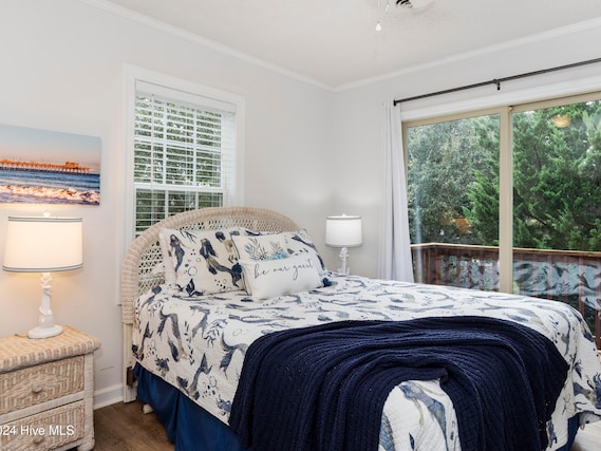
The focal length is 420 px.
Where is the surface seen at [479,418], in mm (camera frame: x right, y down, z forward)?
(513, 556, 1178)

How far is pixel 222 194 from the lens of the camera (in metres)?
3.42

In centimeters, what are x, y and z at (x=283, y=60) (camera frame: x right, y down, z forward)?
(-14, -142, 360)

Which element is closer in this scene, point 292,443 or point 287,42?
point 292,443

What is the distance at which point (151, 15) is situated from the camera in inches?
111

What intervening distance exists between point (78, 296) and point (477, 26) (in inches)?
126

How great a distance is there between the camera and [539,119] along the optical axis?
3.16 m

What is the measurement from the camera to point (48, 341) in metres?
2.16

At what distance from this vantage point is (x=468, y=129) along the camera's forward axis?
3.53m

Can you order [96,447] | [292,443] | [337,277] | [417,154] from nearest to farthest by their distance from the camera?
[292,443] → [96,447] → [337,277] → [417,154]

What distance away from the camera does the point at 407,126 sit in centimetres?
393

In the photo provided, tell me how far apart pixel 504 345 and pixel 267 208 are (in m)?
2.52

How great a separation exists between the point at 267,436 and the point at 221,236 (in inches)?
63.1

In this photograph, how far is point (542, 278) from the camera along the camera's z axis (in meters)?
3.17

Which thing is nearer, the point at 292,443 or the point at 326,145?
the point at 292,443

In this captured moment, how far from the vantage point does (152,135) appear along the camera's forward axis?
2962 mm

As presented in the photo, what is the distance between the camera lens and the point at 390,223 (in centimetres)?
380

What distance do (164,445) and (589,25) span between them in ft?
12.3

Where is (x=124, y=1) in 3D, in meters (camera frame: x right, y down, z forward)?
(-1.10, -1.40, 2.65)

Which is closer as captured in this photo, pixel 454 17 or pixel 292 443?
pixel 292 443

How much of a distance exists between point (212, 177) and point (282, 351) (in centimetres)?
210

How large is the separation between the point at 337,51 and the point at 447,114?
43.5 inches

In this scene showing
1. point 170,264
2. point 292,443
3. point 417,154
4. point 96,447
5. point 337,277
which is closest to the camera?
point 292,443
